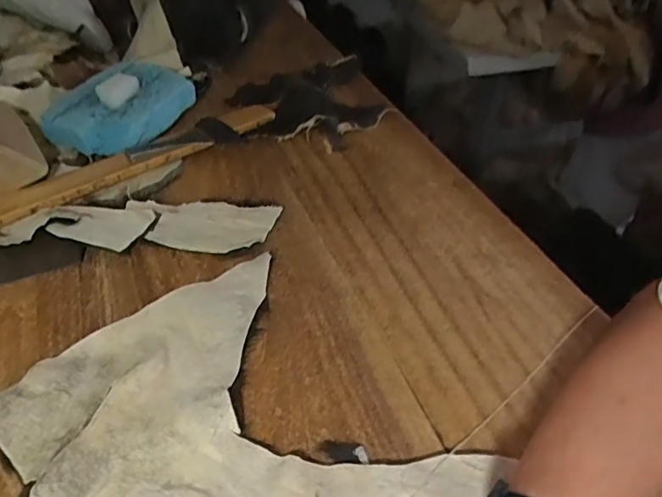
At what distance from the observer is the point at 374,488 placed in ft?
1.192

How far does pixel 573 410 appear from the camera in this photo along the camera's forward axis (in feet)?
0.993

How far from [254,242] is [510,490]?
1.117 feet

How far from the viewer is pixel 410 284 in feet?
1.698

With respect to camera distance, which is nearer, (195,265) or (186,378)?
(186,378)

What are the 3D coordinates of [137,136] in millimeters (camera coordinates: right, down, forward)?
(-241, -140, 664)

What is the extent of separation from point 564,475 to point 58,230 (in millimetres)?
503

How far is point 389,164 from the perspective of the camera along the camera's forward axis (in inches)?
25.99

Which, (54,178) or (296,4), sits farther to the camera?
(296,4)

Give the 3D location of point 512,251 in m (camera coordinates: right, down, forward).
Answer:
(0.189, 0.003, 0.554)

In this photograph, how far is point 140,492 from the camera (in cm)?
36.8

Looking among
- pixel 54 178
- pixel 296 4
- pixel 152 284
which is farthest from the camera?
pixel 296 4

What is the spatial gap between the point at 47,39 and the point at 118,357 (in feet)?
2.069

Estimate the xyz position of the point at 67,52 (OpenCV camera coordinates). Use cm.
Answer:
(-41.7, -31.1, 84.5)

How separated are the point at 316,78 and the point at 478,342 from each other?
1.586 feet

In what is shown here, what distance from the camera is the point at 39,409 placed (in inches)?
16.24

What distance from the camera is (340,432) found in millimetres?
405

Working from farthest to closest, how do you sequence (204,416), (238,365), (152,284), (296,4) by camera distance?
(296,4) > (152,284) > (238,365) > (204,416)

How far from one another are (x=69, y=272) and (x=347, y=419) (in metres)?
0.319

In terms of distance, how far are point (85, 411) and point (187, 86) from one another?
0.473 meters

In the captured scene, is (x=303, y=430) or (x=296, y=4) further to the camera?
(x=296, y=4)

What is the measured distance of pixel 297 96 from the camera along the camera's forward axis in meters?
0.785

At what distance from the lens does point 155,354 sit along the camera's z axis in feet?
1.469
